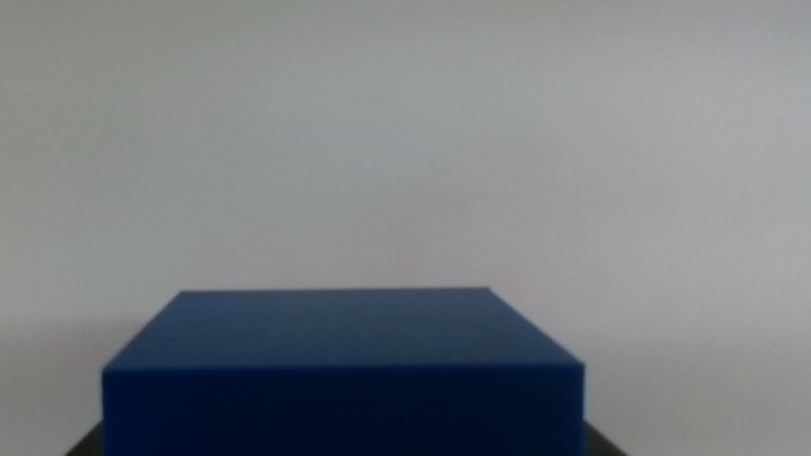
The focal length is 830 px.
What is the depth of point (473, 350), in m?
0.094
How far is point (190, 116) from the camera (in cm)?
19.0
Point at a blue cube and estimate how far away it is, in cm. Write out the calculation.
Position in the image: (344, 425)
Edges: (103, 431), (582, 431)
Apparent size = 582 - 103 = 479 px
True size: about 5.2 cm
Depth = focal length * true size / apparent size = 830 * 5.2 / 479 = 9.0 cm
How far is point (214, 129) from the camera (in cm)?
19.0
